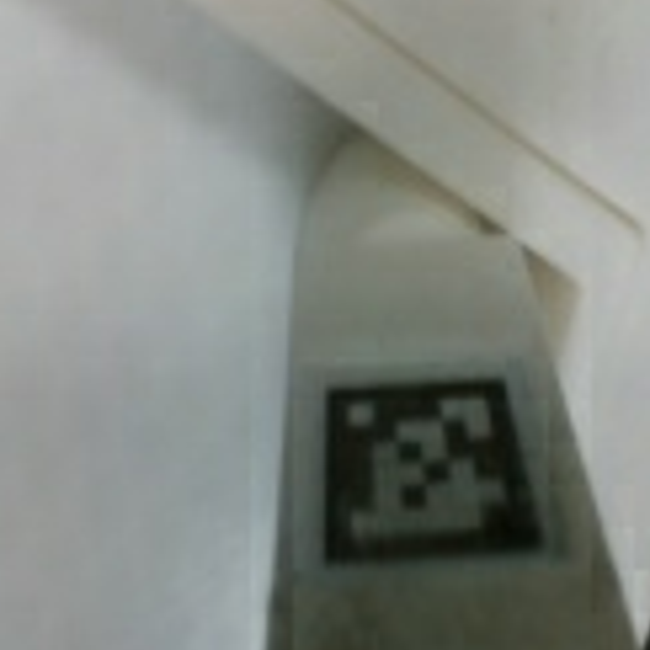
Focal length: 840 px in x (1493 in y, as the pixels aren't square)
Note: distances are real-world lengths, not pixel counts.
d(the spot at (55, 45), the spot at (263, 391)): 4 cm
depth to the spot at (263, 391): 15 cm
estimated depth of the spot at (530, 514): 7 cm
